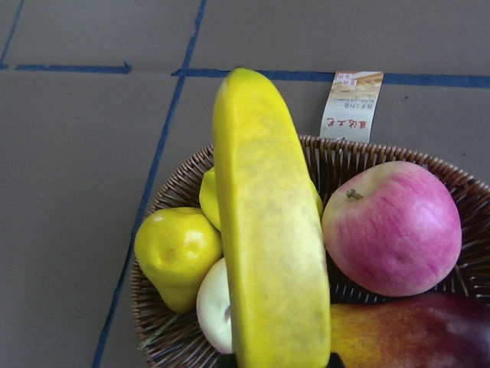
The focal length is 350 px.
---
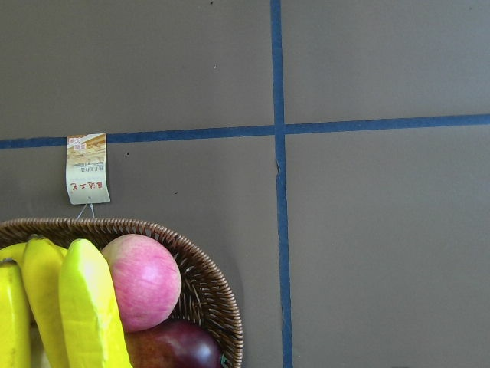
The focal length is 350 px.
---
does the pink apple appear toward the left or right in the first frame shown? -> right
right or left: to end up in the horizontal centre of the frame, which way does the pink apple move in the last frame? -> right
